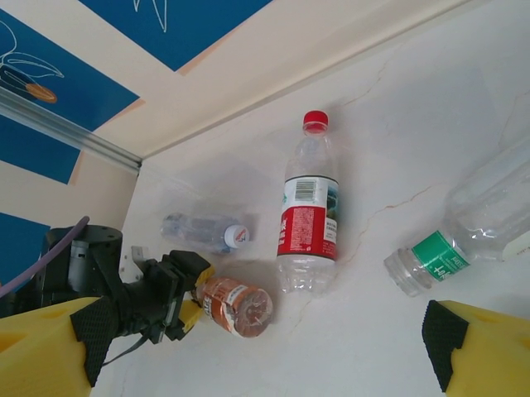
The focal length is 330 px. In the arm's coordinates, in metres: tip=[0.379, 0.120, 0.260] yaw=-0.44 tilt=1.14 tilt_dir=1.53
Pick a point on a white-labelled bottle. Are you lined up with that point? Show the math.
White-labelled bottle: at (306, 258)
Spot straight below the gripper: (468, 360)
Error right in the image ~ -0.111 m
Error up in the image ~ 0.096 m
Image right, in the arm's axes = (cos(yaw), sin(yaw)) = (cos(-0.44), sin(-0.44)) = (0.905, -0.426)
Image up, in the arm's axes = (-sin(yaw), cos(yaw)) = (0.426, 0.905)
Move = error right * image right + error up * image up = -0.111 * (0.905, -0.426) + 0.096 * (0.426, 0.905) = (-0.060, 0.134) m
New position = tip + move = (0.379, 0.120) + (-0.060, 0.134) = (0.319, 0.254) m
Distance to move = sqrt((-0.060)**2 + 0.134**2) = 0.147 m
Lined up (within 0.02 m)? 0.147 >= 0.02, so no
